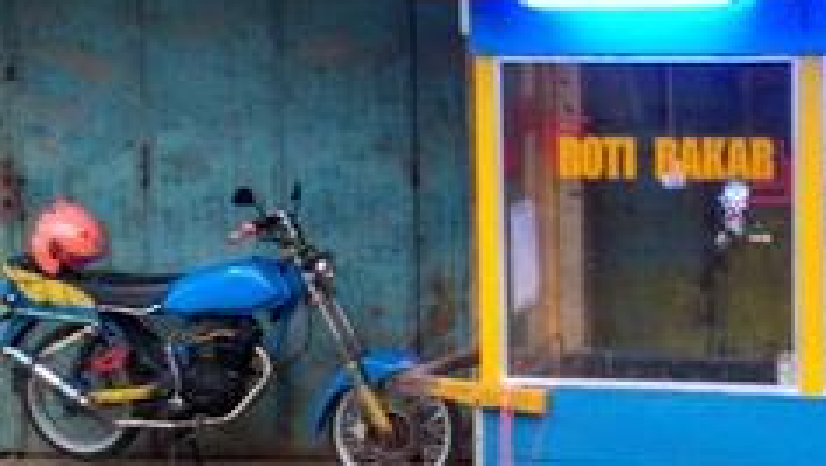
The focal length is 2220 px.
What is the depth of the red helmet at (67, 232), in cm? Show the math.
Opposite edges: (27, 240), (107, 240)
True span ≈ 32.4 cm
Span in pixels = 107 - 27 = 80 px
Distance from the camera = focal length · true span / span in pixels = 2220 · 32.4 / 80 = 899.1 cm
